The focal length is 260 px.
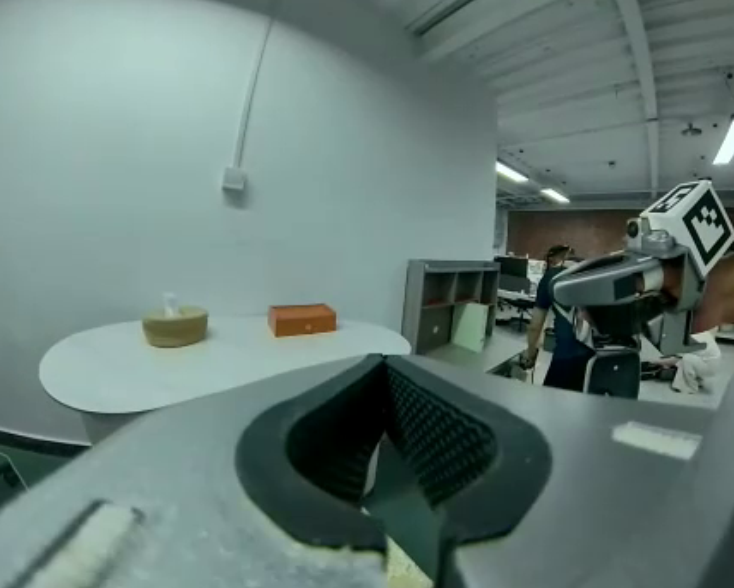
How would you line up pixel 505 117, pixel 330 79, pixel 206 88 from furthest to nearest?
pixel 505 117 > pixel 330 79 > pixel 206 88

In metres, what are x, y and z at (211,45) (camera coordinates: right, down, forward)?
(-0.708, -1.030, 0.698)

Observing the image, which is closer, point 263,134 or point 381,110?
point 263,134

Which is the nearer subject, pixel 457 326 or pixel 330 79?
pixel 330 79

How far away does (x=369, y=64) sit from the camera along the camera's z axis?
1.096 meters

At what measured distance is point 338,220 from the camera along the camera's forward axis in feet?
4.107

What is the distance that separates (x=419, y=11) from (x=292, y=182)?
138.3 cm

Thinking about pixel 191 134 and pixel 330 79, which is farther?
pixel 330 79

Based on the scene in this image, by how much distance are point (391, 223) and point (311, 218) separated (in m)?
0.488

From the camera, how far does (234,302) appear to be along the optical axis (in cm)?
108.6

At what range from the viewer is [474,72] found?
5.024ft

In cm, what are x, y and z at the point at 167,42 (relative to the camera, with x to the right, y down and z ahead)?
(-87.7, -98.9, 59.8)

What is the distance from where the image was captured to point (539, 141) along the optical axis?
2.507 metres

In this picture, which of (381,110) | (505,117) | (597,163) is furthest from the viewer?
(597,163)

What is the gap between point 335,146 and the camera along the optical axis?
3.737 feet

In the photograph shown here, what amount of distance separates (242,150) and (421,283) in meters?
1.154

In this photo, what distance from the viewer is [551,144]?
8.309 feet

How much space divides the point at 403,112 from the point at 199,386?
5.353ft

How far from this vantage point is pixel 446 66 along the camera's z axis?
1.379 m

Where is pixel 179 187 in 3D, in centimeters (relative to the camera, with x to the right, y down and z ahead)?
(-75.7, -38.6, 84.4)

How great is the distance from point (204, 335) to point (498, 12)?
79.75 inches

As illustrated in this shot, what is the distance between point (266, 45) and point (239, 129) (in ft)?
1.511

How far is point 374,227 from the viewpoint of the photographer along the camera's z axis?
1375 millimetres
